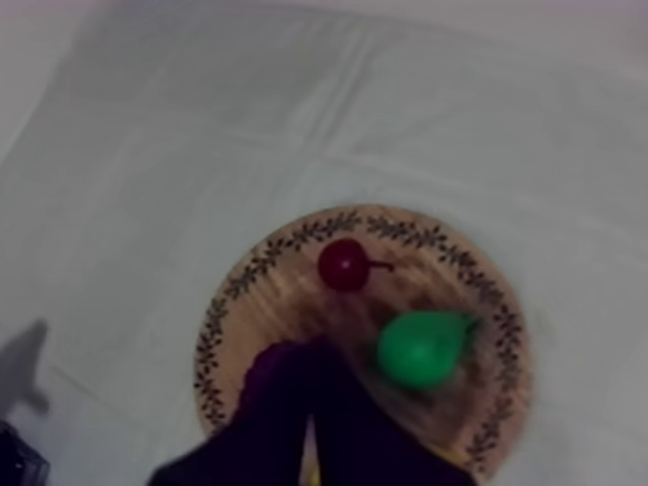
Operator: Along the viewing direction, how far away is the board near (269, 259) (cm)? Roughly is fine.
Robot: 49
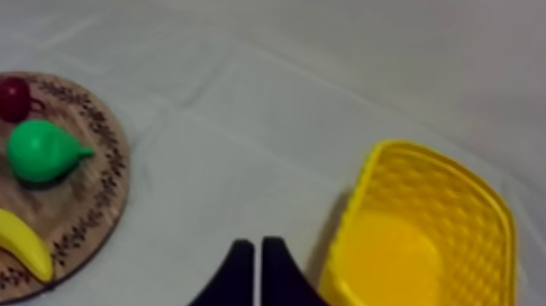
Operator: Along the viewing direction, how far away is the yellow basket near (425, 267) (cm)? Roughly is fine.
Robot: 45
